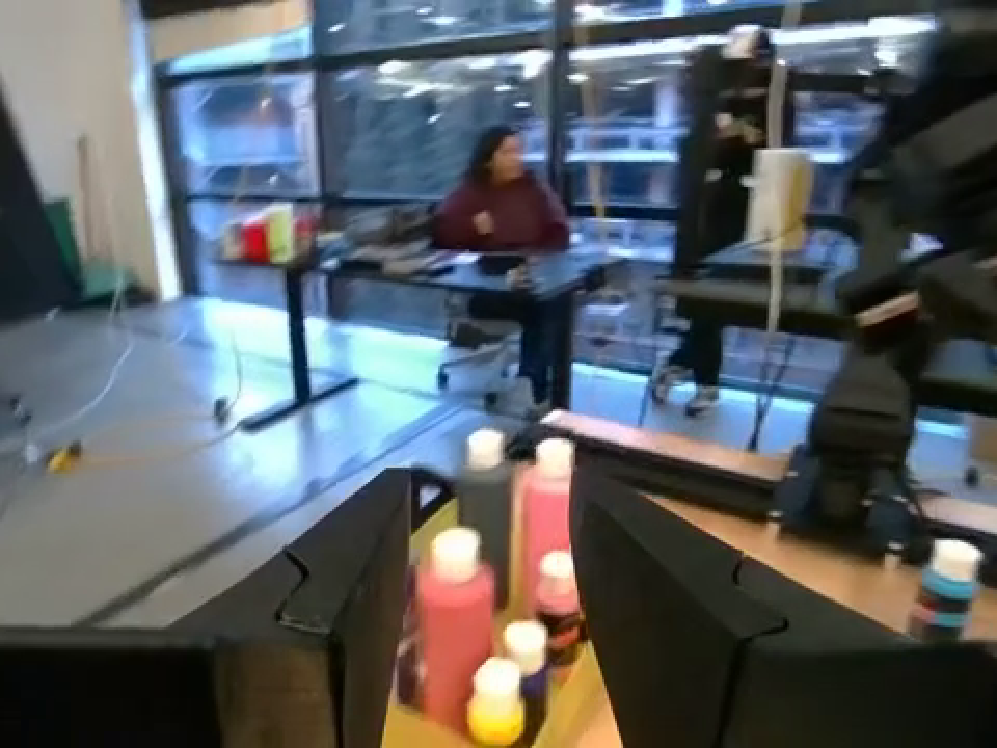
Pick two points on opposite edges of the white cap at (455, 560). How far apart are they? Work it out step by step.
Actual size ~ 3.3 cm
Edges: (455, 528), (455, 582)
Size in the image = 582 - 528 = 54 px
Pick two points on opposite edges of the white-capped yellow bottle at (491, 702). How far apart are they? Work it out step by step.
Actual size ~ 3.1 cm
Edges: (470, 702), (522, 702)
Size in the image = 522 - 470 = 52 px
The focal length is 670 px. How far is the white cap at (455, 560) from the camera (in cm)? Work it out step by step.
Distance = focal length * actual size / size in the image = 670 * 3.3 / 54 = 40.9 cm
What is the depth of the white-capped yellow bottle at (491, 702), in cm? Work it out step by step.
Distance = focal length * actual size / size in the image = 670 * 3.1 / 52 = 39.9 cm
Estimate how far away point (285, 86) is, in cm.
437.0
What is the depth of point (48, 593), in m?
1.97
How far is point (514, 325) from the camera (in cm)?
334.9
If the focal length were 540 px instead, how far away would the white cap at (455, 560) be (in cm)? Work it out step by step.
Distance = focal length * actual size / size in the image = 540 * 3.3 / 54 = 33.0 cm
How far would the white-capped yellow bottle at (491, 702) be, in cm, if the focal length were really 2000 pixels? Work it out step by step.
Distance = focal length * actual size / size in the image = 2000 * 3.1 / 52 = 119.2 cm
